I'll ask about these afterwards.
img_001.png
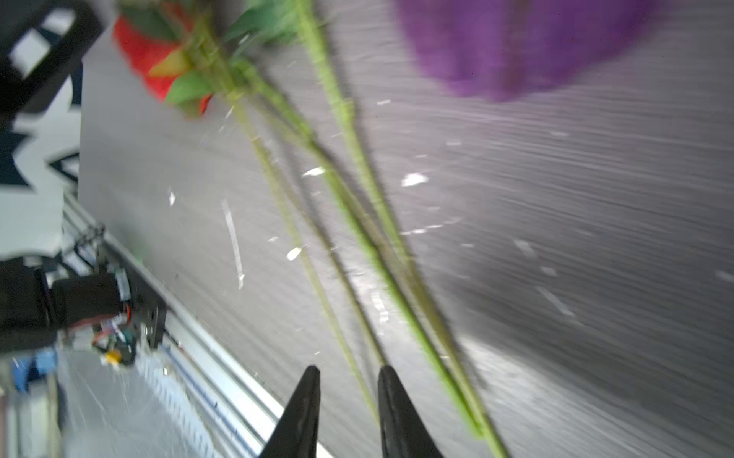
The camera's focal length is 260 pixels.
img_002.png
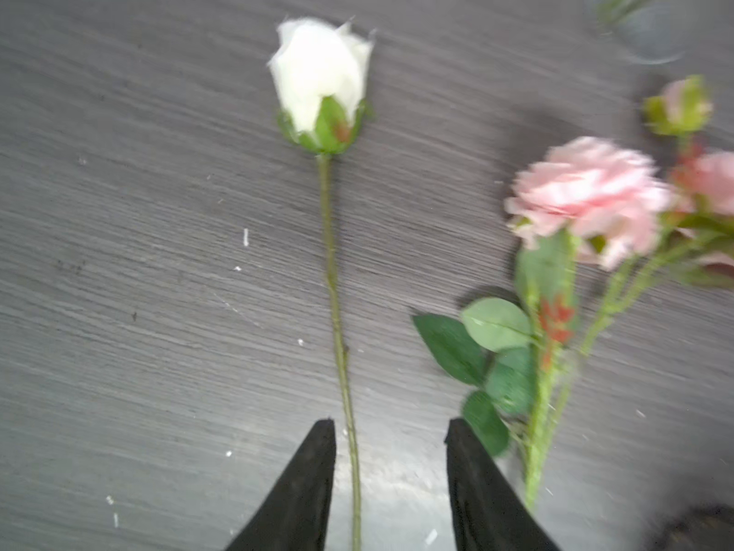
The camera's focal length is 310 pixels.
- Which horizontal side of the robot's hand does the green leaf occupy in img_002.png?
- Right.
